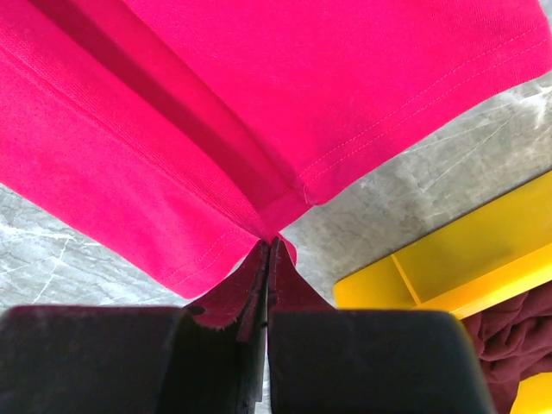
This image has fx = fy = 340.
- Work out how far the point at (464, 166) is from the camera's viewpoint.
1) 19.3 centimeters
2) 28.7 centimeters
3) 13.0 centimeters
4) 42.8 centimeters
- 1) 19.3 centimeters
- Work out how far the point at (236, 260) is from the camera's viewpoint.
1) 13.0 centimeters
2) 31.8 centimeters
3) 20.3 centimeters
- 3) 20.3 centimeters
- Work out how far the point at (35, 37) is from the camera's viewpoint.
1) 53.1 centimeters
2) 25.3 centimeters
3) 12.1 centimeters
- 3) 12.1 centimeters
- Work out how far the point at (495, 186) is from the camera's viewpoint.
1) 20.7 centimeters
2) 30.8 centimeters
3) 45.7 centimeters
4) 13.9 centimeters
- 1) 20.7 centimeters
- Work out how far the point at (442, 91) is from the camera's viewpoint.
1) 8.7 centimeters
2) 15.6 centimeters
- 2) 15.6 centimeters
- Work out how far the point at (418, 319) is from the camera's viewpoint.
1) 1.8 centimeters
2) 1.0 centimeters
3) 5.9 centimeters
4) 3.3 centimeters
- 4) 3.3 centimeters
